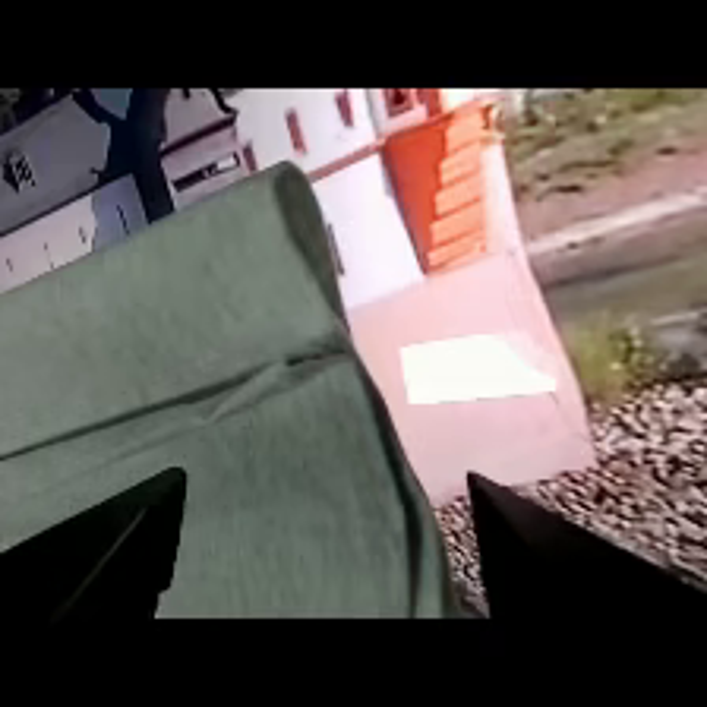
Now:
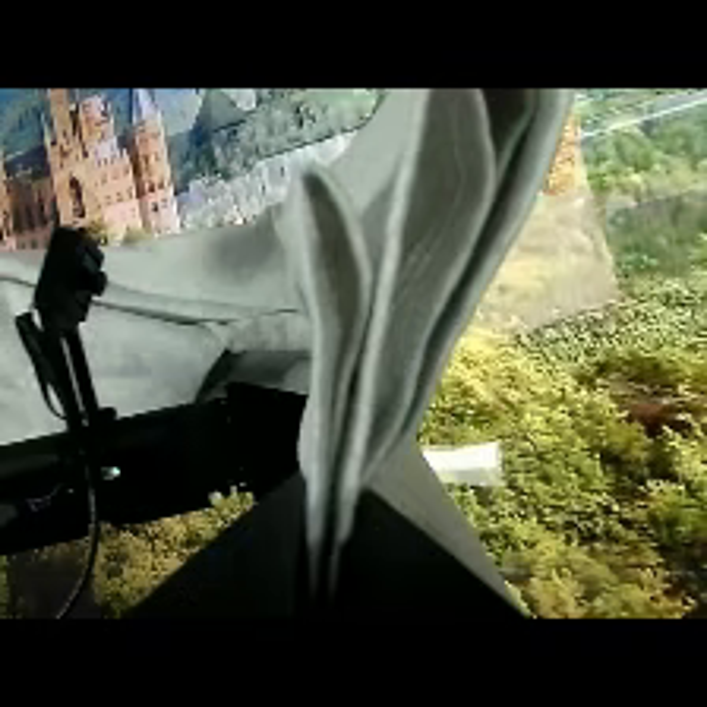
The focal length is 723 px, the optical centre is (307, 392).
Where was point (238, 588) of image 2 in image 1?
on the gripper
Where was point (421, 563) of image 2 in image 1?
on the gripper
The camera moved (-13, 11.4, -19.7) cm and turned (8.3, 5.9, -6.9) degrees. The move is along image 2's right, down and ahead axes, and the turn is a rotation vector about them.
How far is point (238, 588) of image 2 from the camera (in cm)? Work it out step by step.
Match in image 1: it moves with the camera, so can't triangulate
Depth by eye ≈ 13.3 cm
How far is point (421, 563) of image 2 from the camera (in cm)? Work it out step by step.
Match in image 1: it moves with the camera, so can't triangulate
Depth by eye ≈ 14.2 cm
